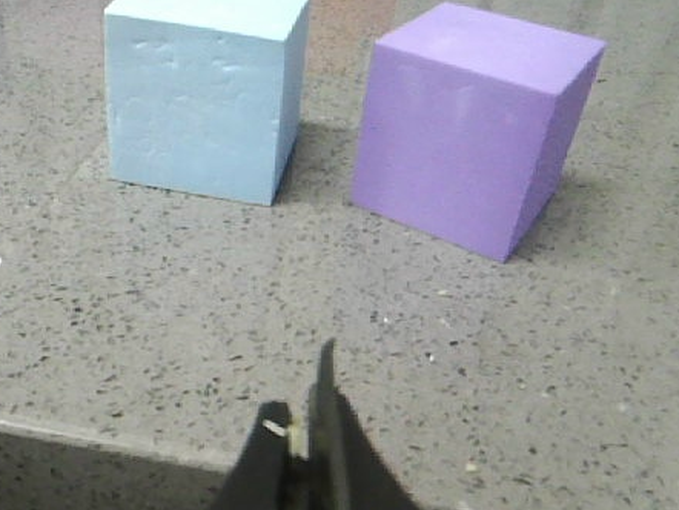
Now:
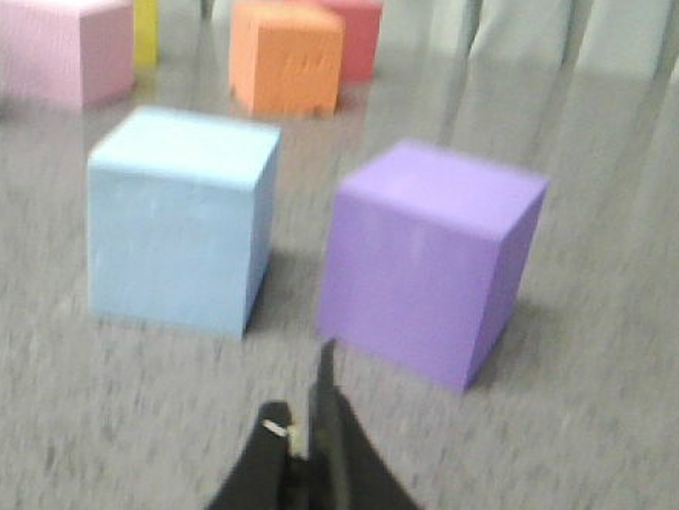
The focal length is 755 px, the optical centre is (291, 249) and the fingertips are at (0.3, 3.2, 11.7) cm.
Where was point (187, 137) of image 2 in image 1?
out of view
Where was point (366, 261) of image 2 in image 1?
[405, 127]
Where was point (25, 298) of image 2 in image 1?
[44, 162]
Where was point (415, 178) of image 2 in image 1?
[460, 36]
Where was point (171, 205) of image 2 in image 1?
[194, 62]
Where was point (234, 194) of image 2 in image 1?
[262, 53]
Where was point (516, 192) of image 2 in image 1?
[571, 52]
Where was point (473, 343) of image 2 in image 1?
[519, 209]
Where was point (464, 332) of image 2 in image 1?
[510, 198]
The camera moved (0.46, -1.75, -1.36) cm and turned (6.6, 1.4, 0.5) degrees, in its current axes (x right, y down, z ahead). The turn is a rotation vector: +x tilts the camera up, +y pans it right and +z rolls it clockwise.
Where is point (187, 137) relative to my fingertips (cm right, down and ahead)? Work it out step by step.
In image 1: out of view, so can't triangulate
Estimated depth: about 28.3 cm
Right of the camera = (x - centre x) * depth / focal length = (187 - 291) * 28.3 / 755 = -3.9 cm
Down from the camera = (y - centre y) * depth / focal length = (137 - 249) * 28.3 / 755 = -4.2 cm
From the fingertips = (right, down, depth) - fingertips = (-3.9, -4.2, 28.3) - (0.3, 3.2, 11.7) = (-4.2, -7.4, 16.6) cm
Is that point where the fingertips would close? no
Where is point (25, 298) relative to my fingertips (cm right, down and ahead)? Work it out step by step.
In image 1: (44, 162)
Lens distortion: small
Without the rotation = (44, 162) rotated by (-6.6, -1.4, -0.5) degrees = (25, 251)
Parallax in y = 251 - 298 = -47 px
Pixels from centre = 251 - 249 = 2 px
Depth = (focal length * move down - pixels from centre * move ahead) / parallax = (755 * (-1.75) - 2 * (-1.36)) / (-47) = (-1321.25 - (-2.72)) / (-47) = -1318.53 / (-47) = 28.1 cm
Right of the camera = (x - centre x) * depth / focal length = (25 - 291) * 28.1 / 755 = -9.9 cm
Down from the camera = (y - centre y) * depth / focal length = (298 - 249) * 28.1 / 755 = 1.8 cm
From the fingertips = (right, down, depth) - fingertips = (-9.9, 1.8, 28.1) - (0.3, 3.2, 11.7) = (-10.2, -1.4, 16.4) cm
Is that point where the fingertips would close? no
